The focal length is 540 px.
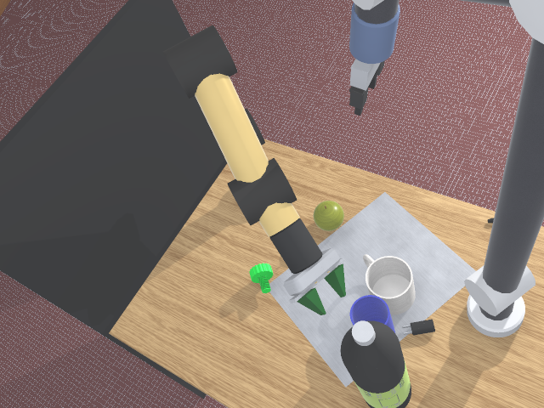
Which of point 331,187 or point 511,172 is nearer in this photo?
point 511,172

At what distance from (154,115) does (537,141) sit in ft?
2.762

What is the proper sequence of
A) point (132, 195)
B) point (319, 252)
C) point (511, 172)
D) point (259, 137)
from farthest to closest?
point (132, 195) → point (259, 137) → point (319, 252) → point (511, 172)

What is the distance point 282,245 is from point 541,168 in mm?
445

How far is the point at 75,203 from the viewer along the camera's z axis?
1.075 metres

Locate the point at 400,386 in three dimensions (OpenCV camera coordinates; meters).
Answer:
(0.202, 0.287, 0.853)

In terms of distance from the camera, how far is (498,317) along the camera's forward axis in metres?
0.948

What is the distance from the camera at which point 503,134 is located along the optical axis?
6.481 feet

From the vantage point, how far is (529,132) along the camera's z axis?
0.517 meters

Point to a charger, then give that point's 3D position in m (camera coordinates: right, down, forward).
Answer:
(421,327), at (0.277, 0.230, 1.008)

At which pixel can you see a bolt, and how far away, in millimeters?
[262,276], 1142 millimeters

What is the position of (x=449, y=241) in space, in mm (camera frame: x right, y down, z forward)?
(360, 77, 1101)

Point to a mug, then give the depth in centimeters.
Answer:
(390, 282), 108.5 centimeters

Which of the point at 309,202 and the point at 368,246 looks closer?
the point at 368,246

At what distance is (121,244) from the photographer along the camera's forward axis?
122.1cm

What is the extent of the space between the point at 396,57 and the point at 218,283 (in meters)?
1.530

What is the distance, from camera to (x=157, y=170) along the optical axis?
4.072ft

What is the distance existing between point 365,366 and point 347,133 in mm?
1519

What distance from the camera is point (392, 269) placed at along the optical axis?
1.075 meters

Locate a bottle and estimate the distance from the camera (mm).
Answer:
[376,365], 759 mm

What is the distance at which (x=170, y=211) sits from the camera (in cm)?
132.4
